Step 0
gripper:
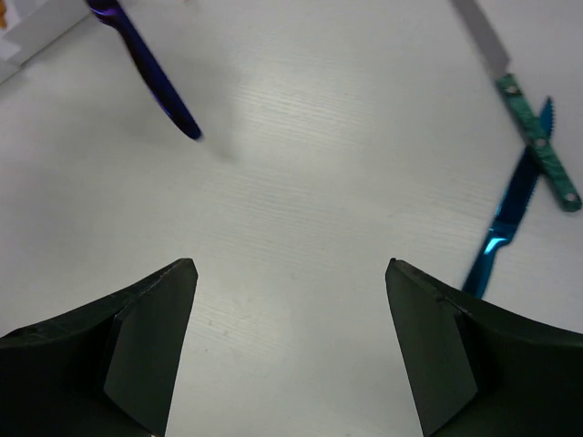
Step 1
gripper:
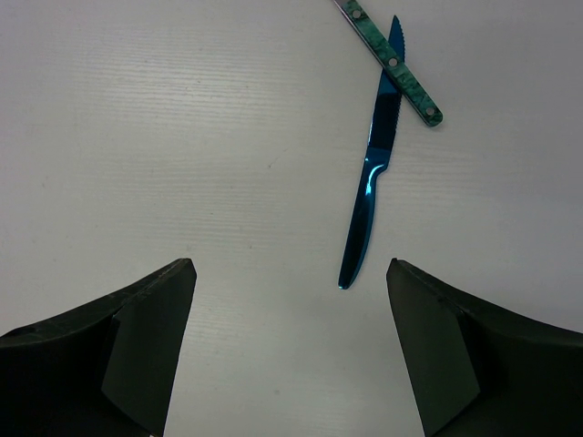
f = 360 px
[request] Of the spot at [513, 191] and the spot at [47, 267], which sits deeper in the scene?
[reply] The spot at [47, 267].
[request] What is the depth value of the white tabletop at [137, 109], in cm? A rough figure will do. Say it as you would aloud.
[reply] Thirty centimetres.
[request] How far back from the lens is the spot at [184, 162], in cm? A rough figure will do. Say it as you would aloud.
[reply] Thirty centimetres.
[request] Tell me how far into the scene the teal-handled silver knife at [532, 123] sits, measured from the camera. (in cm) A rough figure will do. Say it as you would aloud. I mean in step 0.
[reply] Twenty-seven centimetres.
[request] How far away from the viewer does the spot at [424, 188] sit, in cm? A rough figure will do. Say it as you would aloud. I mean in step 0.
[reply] Twenty-nine centimetres.
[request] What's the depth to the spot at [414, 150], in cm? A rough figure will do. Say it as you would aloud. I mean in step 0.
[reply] Twenty-nine centimetres.
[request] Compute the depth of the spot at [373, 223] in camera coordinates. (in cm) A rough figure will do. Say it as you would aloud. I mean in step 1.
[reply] Twenty-nine centimetres.
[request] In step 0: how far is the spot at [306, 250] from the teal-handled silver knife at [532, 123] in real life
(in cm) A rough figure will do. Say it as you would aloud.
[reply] Twenty centimetres.
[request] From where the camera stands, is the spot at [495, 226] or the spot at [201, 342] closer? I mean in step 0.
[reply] The spot at [495, 226].
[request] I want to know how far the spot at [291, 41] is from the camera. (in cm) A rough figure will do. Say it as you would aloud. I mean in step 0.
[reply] Thirty-one centimetres.
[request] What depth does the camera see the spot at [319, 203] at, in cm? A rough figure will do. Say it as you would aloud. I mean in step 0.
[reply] Thirty-one centimetres.
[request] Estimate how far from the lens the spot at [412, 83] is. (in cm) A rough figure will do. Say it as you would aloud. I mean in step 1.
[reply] Twenty-seven centimetres.
